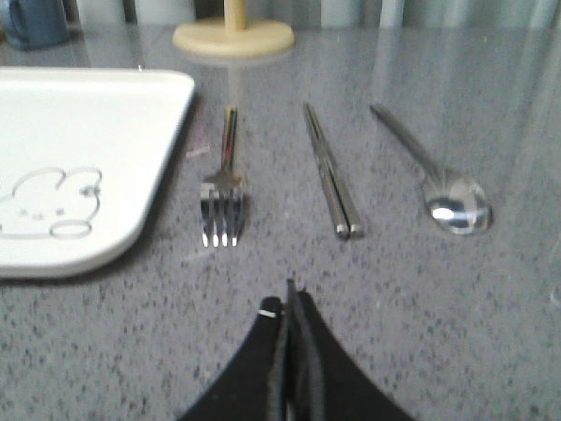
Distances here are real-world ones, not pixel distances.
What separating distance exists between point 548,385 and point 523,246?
8.7 cm

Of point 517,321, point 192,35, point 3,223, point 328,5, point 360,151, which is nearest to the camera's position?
point 517,321

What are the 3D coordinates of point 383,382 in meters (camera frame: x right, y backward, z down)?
(0.037, -0.170, 0.062)

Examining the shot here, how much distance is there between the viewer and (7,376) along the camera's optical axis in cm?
17.0

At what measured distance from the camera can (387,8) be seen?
645mm

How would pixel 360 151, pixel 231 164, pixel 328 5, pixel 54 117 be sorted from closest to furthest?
pixel 231 164, pixel 360 151, pixel 54 117, pixel 328 5

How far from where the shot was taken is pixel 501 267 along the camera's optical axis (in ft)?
0.738

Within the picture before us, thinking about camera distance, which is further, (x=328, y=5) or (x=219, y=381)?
(x=328, y=5)

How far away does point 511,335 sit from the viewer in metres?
0.190

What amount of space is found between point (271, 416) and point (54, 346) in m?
0.145

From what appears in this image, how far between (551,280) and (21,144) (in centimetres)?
33.1

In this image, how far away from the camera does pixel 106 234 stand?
0.239 meters

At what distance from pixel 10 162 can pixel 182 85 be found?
0.527ft

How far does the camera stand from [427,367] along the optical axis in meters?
0.176

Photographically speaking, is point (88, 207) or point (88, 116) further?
point (88, 116)

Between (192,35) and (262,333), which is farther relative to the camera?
(192,35)

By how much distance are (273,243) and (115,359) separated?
93 mm

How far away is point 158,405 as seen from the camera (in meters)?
0.161

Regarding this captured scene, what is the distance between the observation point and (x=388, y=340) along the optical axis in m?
0.187

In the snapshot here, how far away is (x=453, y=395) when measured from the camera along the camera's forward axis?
0.167 m

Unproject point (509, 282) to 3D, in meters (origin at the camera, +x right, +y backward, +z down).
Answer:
(0.106, -0.217, 0.033)

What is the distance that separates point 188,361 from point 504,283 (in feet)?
0.478

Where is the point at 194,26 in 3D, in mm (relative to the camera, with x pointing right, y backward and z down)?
(-107, -578, -229)
